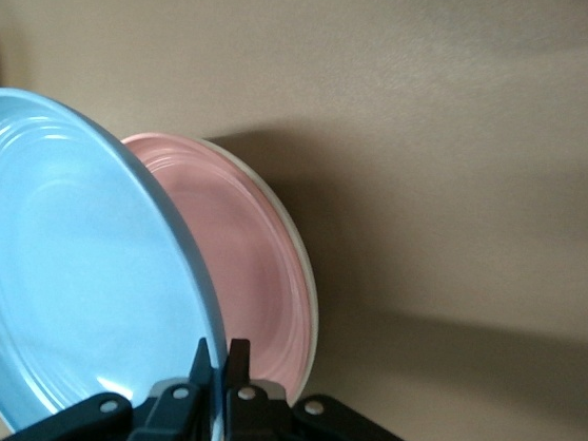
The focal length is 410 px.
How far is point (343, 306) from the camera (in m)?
0.23
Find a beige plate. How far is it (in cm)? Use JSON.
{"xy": [311, 289], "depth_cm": 21.0}
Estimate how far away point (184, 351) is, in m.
0.17
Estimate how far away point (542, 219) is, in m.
0.16
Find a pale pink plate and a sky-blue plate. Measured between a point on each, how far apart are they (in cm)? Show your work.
Pale pink plate: at (251, 267), depth ≈ 24.3 cm
Sky-blue plate: at (62, 267), depth ≈ 19.3 cm
Offset in the image plane ≈ 9.0 cm
Depth offset = 24.3 − 19.3 = 5.0 cm
Total distance = √(offset in the image plane² + depth offset²) = √(9.0² + 5.0²) = 10.3 cm
